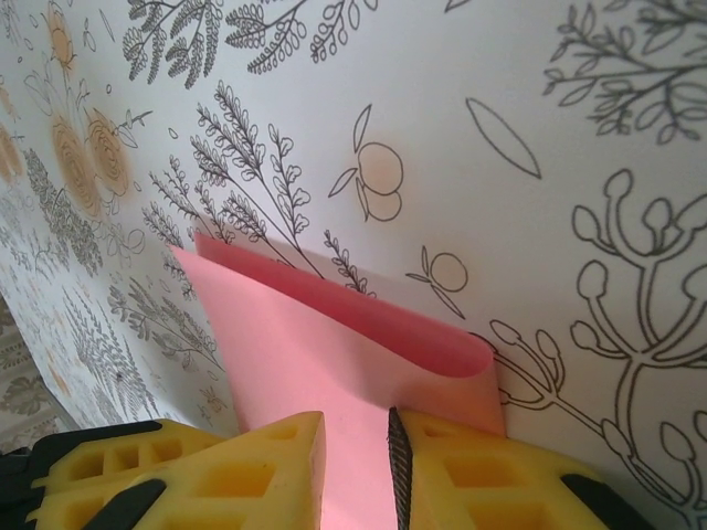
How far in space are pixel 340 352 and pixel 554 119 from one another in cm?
6.5

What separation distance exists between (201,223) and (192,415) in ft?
0.366

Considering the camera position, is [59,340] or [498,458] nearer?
[498,458]

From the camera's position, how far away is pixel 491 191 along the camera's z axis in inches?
2.37

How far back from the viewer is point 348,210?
0.080 metres

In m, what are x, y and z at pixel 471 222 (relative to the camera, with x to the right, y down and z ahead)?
(0.017, -0.006, 0.064)

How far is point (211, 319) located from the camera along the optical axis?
138 mm

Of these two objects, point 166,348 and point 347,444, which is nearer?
point 347,444

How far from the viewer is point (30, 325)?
18.97 inches

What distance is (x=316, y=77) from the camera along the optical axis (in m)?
0.074

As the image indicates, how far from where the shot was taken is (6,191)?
293 mm

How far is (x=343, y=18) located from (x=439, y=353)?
0.058 meters

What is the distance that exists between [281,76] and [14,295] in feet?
1.796

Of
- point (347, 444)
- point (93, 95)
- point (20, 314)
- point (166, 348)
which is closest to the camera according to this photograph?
point (347, 444)

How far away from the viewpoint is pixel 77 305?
270 millimetres

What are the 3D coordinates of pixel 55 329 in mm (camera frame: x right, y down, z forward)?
(-260, 56, 369)

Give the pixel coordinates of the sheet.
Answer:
[309, 342]

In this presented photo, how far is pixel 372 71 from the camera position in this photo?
6.6 cm
